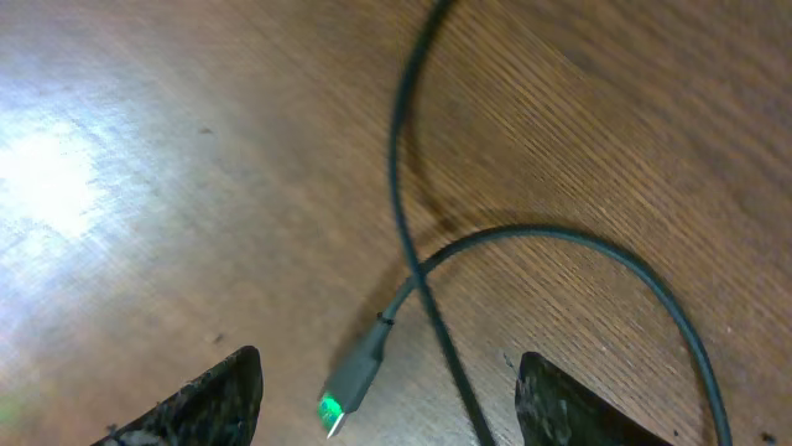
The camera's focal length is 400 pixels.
[request] How far would the fingers have to move in a straight line to touch the plug at x=353, y=376?
[reply] about 0.062 m
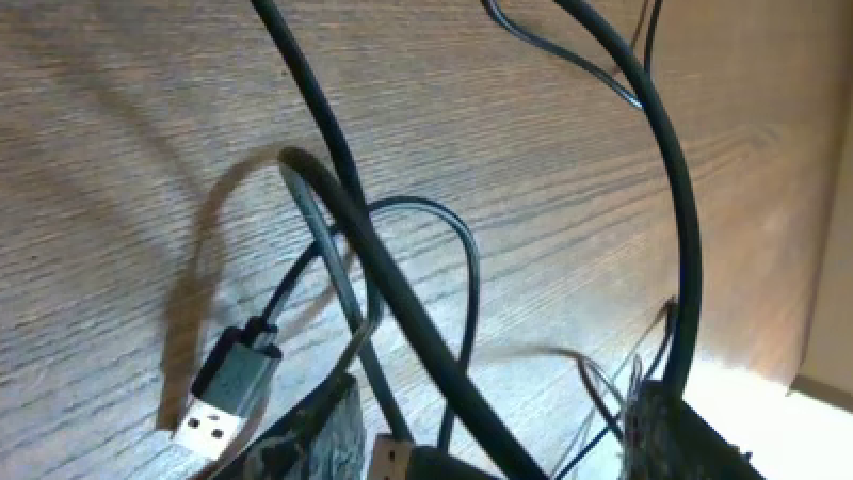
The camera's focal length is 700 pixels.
[request] How far would the fingers have to move in a straight line to touch the plug at x=233, y=380?
[reply] about 0.096 m
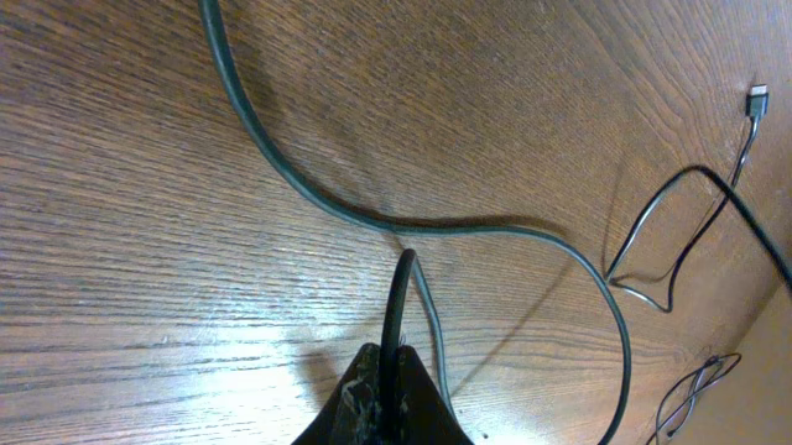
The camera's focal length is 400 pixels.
[request] How far would the fingers have to move in a straight line to touch the plug at x=757, y=94?
[reply] about 0.347 m
